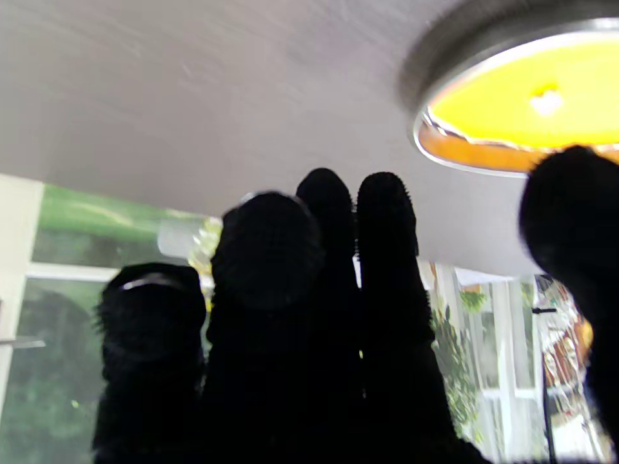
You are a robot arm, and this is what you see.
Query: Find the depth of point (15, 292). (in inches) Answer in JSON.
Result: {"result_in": 12.5}
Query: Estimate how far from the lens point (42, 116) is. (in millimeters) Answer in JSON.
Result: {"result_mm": 218}
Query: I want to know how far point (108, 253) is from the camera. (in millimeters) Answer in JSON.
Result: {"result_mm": 375}
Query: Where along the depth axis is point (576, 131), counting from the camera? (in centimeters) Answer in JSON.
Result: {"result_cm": 22.6}
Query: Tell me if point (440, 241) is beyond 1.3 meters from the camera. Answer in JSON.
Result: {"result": false}
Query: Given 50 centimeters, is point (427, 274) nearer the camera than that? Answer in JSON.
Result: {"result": false}
